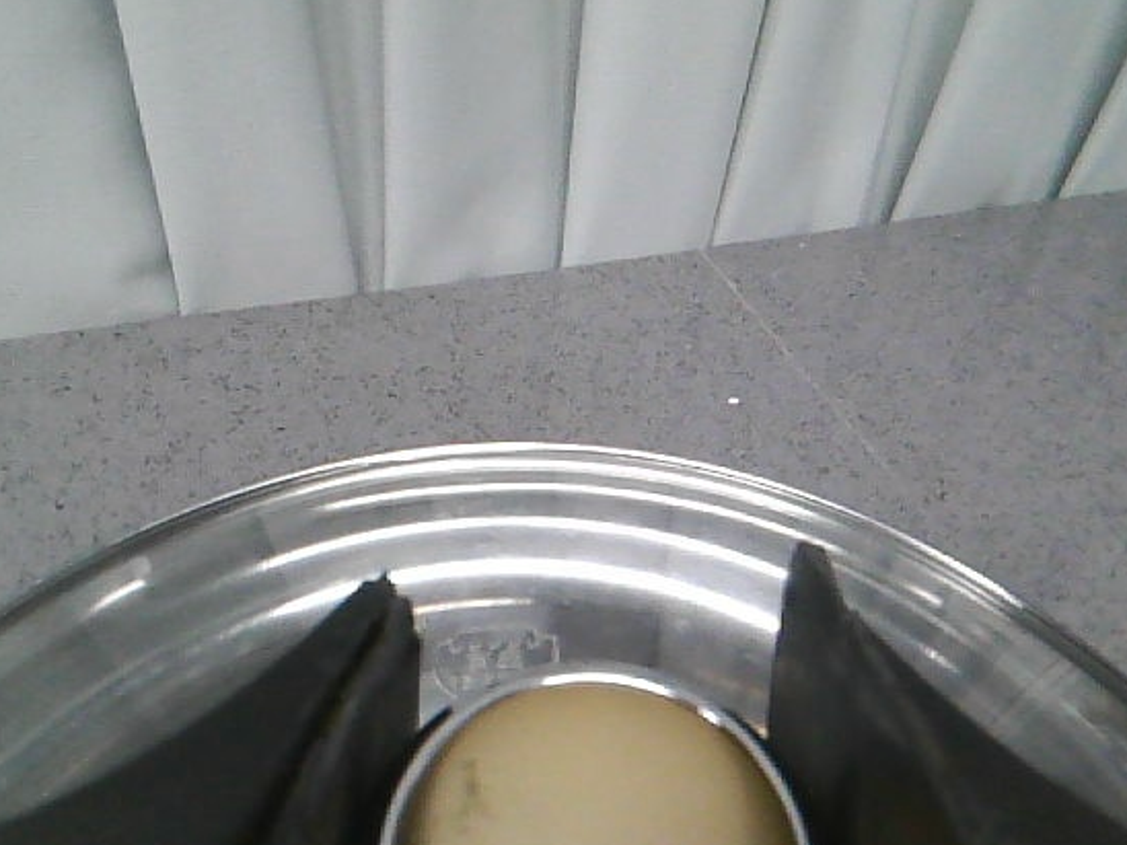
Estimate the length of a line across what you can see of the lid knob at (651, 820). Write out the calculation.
Physical size ≈ 4.0 cm
Edges: (385, 820), (801, 820)
Size in the image = 801 − 385 = 416 px
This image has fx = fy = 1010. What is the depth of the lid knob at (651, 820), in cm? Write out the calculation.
Depth = focal length × physical size / size in the image = 1010 × 4.0 / 416 = 9.7 cm
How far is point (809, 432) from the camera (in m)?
0.463
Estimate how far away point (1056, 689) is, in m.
0.179
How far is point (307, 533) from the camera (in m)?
0.200
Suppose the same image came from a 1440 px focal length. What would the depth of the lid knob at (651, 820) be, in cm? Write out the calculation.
Depth = focal length × physical size / size in the image = 1440 × 4.0 / 416 = 13.8 cm
